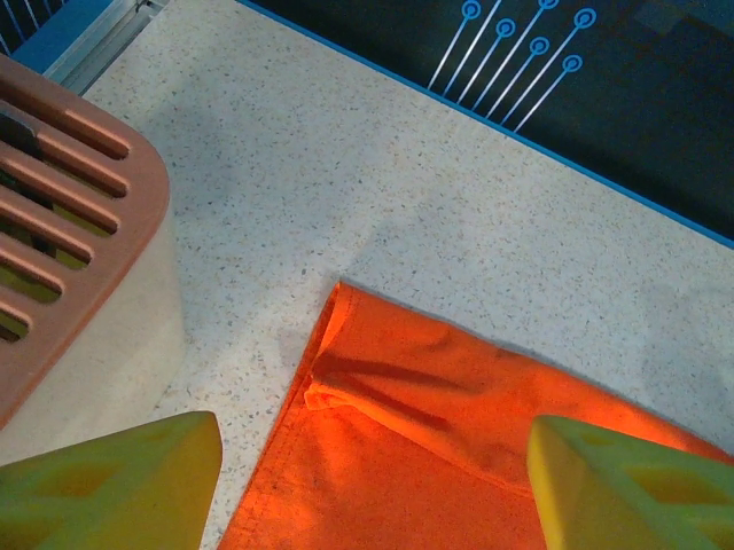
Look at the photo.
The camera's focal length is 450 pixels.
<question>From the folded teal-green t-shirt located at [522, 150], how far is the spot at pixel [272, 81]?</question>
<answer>The camera can't see the folded teal-green t-shirt from here.</answer>
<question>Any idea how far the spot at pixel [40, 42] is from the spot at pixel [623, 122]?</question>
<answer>Approximately 55.0 centimetres.</answer>
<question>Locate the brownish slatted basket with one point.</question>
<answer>[69, 229]</answer>
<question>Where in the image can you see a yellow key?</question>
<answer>I don't see the yellow key anywhere in the frame.</answer>
